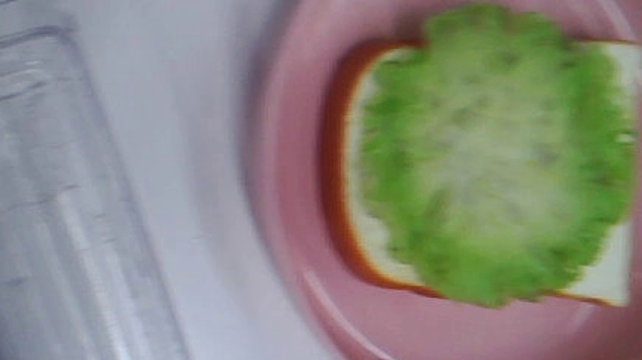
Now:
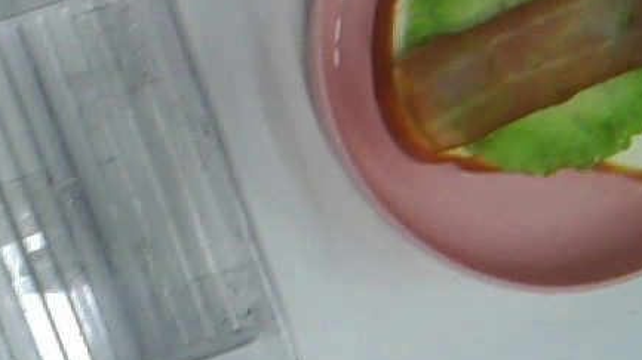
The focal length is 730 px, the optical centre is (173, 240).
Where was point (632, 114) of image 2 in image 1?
[581, 242]
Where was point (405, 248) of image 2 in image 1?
out of view
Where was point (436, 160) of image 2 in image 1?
[385, 286]
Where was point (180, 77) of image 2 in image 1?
[102, 185]
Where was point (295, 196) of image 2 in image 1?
[232, 318]
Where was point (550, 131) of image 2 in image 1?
[503, 254]
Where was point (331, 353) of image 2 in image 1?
out of view
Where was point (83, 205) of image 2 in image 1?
out of view
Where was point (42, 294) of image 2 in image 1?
out of view
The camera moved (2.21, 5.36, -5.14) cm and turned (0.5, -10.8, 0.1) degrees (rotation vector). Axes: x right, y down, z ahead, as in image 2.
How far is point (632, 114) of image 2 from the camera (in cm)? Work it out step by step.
Match in image 1: (581, 242)
Lens distortion: small
Without the rotation = (581, 242) rotated by (-0.5, 10.8, -0.1) degrees = (786, 248)
Shift in x = 786 - 632 = 154 px
Pixels from centre = 786 - 173 = 613 px
Depth = (focal length * move right - pixels from centre * move ahead) / shift = (730 * 2.21 - 613 * (-5.14)) / 154 = (1613.3 - (-3150.82)) / 154 = 4764.12 / 154 = 30.9 cm
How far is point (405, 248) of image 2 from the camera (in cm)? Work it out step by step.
Match in image 1: out of view, so can't triangulate
Depth: about 33.8 cm
